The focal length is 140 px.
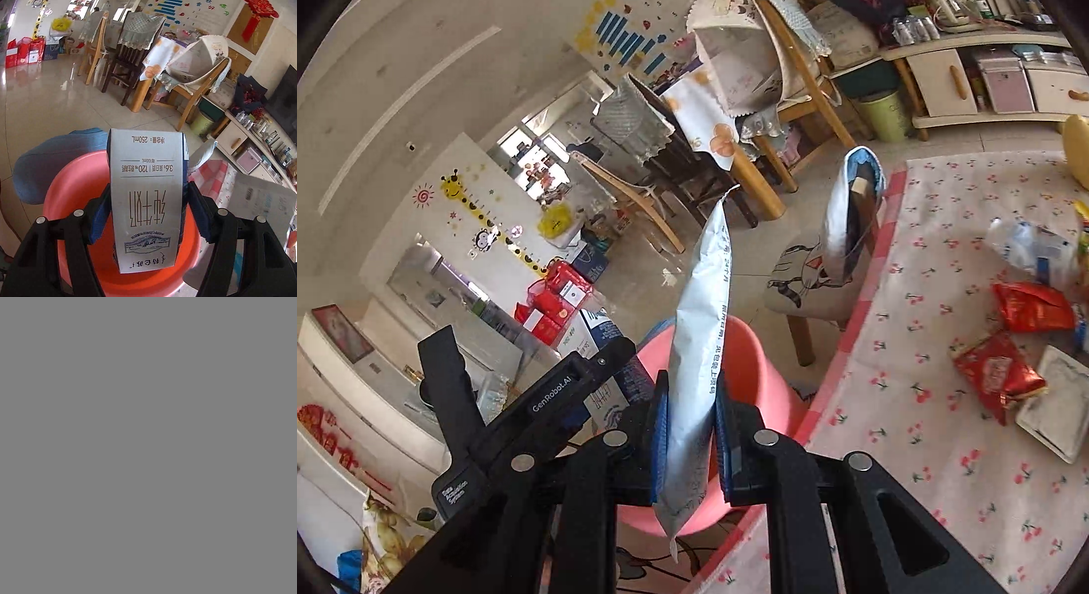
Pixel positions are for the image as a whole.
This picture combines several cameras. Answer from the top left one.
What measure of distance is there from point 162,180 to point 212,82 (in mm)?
1291

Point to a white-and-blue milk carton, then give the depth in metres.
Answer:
(147,201), 0.093 metres

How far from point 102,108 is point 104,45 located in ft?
2.56

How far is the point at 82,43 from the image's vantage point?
2314mm

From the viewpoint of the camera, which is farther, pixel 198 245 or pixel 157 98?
pixel 157 98

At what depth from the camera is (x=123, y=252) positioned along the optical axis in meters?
0.09

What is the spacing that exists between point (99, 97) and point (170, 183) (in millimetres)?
1459

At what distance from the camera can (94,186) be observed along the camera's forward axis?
216 millimetres

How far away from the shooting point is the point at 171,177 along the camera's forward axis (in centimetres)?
9.7

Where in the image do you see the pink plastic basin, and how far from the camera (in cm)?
(73,182), 17.8 cm

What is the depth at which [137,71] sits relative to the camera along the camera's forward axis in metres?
1.09

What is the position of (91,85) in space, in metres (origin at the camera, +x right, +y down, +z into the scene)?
(-0.680, -0.751, 1.457)

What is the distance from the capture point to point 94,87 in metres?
1.44

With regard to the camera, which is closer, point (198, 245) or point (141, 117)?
point (198, 245)

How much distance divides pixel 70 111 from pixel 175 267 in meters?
1.23

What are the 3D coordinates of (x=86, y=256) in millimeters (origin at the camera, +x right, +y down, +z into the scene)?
(-28, 48, 44)

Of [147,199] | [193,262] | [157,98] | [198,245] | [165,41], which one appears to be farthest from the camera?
[157,98]

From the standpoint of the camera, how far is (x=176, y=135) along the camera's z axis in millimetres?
102

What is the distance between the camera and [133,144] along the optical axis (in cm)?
9.5
